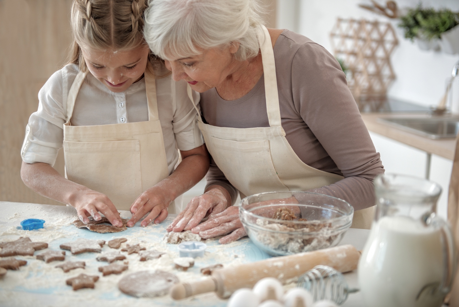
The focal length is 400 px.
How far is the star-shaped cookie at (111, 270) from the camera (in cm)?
91.4
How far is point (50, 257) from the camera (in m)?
0.969
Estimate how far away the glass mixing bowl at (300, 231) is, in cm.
98.1
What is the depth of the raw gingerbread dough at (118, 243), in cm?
105.4
